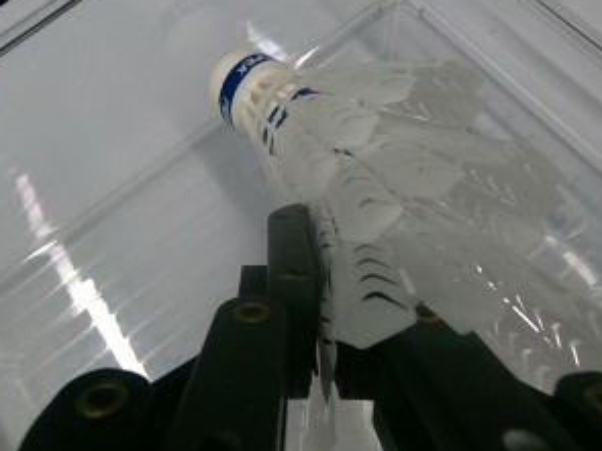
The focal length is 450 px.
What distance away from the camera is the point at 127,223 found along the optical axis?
0.169 m

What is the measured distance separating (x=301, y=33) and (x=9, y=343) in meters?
0.169

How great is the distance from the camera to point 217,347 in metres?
0.064

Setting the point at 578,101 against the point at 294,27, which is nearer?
the point at 578,101

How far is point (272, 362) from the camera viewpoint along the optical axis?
0.061m

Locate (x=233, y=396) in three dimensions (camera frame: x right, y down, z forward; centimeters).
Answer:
(-0.8, 2.1, 5.4)

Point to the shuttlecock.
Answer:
(376,162)

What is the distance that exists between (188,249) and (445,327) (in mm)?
111

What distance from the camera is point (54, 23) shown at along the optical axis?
0.203 m

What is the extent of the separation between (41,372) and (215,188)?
0.303ft

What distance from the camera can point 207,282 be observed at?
15.9 centimetres

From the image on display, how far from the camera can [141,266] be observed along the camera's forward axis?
163 millimetres

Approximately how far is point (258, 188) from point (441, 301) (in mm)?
102

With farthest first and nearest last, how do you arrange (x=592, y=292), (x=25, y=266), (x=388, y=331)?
(x=25, y=266)
(x=592, y=292)
(x=388, y=331)

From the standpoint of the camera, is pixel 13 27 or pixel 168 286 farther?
pixel 13 27

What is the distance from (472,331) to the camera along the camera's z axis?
2.84 inches

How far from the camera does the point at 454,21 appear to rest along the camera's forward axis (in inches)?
7.22

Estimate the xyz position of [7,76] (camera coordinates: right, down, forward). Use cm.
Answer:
(-13.5, -6.9, 19.7)
